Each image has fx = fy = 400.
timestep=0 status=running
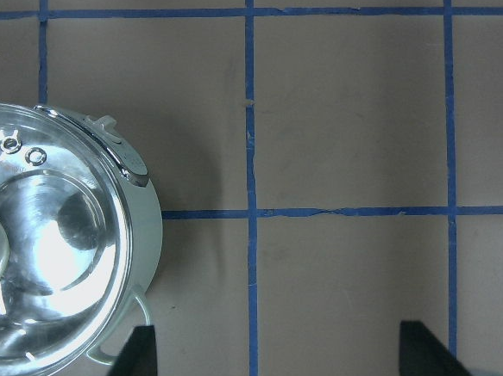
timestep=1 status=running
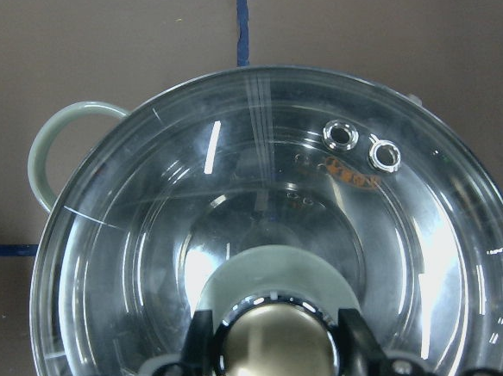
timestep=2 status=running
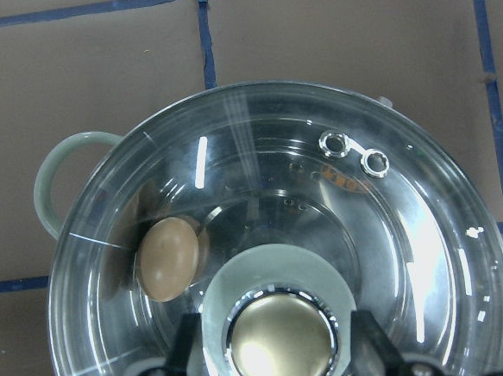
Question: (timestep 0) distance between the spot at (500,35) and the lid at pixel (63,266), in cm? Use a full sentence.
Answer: The 3D distance between the spot at (500,35) and the lid at pixel (63,266) comes to 55.7 centimeters.

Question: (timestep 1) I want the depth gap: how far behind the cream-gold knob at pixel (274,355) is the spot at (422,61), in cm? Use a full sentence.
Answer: The distance from the camera to the spot at (422,61) minus the distance to the cream-gold knob at pixel (274,355) comes out to 19.6 centimeters.

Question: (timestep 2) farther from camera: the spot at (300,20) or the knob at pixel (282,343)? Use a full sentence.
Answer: For the spot at (300,20) versus the knob at pixel (282,343), the deeper object is the spot at (300,20).

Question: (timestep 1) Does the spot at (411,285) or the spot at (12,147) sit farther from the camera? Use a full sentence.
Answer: In terms of distance to the camera, between the spot at (411,285) and the spot at (12,147) the larger belongs to the spot at (12,147).

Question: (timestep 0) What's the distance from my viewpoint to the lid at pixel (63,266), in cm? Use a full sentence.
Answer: Seen from the camera, the lid at pixel (63,266) lies at a depth of 40.1 centimeters.

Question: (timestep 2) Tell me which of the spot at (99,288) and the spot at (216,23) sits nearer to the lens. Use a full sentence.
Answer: Between the spot at (216,23) and the spot at (99,288), the nearer to the camera turns out to be the spot at (99,288).

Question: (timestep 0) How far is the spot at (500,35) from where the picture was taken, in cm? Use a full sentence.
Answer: The scene depth at the spot at (500,35) is 47.9 centimeters.

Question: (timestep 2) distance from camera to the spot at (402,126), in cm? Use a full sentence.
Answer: The spot at (402,126) has a depth from the camera of 21.0 centimeters.

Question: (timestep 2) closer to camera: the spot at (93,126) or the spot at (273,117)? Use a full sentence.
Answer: Of the spot at (93,126) and the spot at (273,117), the camera is closer to the spot at (273,117).

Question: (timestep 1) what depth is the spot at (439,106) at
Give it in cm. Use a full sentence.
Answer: The image puts the spot at (439,106) at a depth of 32.8 centimeters.

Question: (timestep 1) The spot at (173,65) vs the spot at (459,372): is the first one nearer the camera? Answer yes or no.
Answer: no

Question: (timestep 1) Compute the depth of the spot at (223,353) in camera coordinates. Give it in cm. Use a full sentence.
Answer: Seen from the camera, the spot at (223,353) lies at a depth of 13.6 centimeters.

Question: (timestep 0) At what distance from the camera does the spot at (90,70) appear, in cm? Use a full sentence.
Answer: The spot at (90,70) lies at roughly 46.6 centimeters from the camera.

